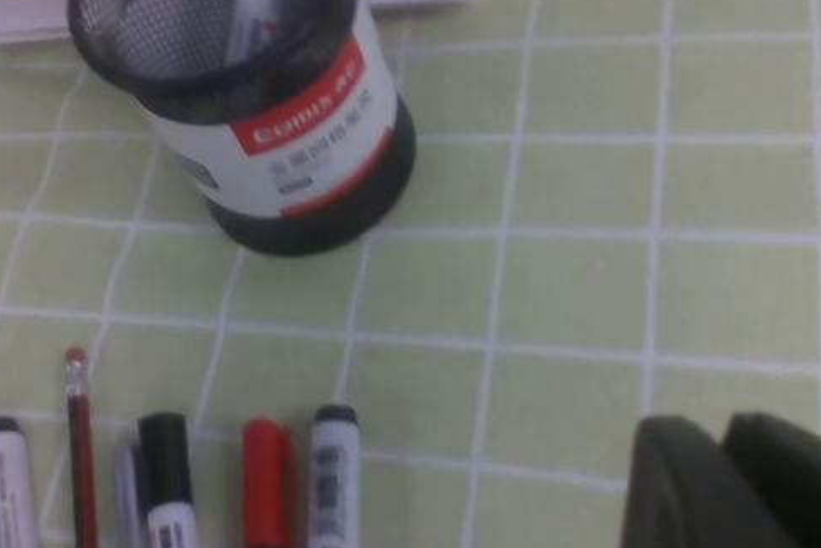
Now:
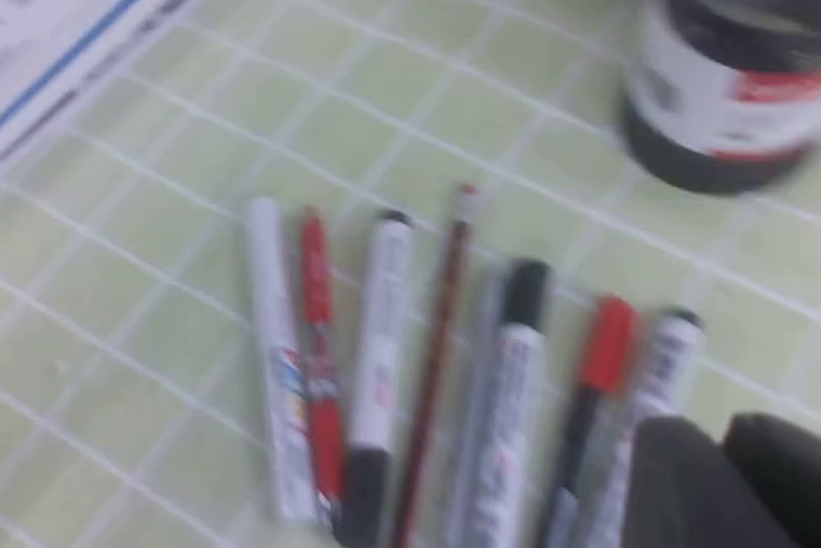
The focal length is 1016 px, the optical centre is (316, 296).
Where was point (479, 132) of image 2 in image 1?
[73, 283]
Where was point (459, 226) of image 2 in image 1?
[73, 404]
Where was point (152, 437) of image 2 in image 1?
out of view
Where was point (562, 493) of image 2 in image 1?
out of view
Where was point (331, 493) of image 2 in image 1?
out of view
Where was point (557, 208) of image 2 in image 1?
[176, 336]
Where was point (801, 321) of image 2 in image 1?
[464, 356]
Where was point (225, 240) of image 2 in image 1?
out of view
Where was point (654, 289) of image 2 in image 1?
[302, 386]
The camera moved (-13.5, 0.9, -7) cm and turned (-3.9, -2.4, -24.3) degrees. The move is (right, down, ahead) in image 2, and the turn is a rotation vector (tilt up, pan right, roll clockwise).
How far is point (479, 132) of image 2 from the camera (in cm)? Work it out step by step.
Match in image 1: (73, 283)
Lens distortion: small
Without the rotation = (73, 283) rotated by (3.9, 2.4, 24.3) degrees = (156, 126)
Disparity in x = 156 − 479 = -323 px
Pixels from centre = 156 − 316 = -160 px
Depth = (focal length × move right − pixels from centre × move ahead) ÷ disparity = (1016 × (-13.5) − (-160) × (-7)) ÷ (-323) = (-13716 − 1120) ÷ (-323) = -14836 ÷ (-323) = 45.9 cm
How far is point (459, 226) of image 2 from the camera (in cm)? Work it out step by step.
Match in image 1: (73, 404)
Lens distortion: small
Without the rotation = (73, 404) rotated by (3.9, 2.4, 24.3) degrees = (108, 236)
Disparity in x = 108 − 459 = -351 px
Pixels from centre = 108 − 316 = -208 px
Depth = (focal length × move right − pixels from centre × move ahead) ÷ disparity = (1016 × (-13.5) − (-208) × (-7)) ÷ (-351) = (-13716 − 1456) ÷ (-351) = -15172 ÷ (-351) = 43.2 cm
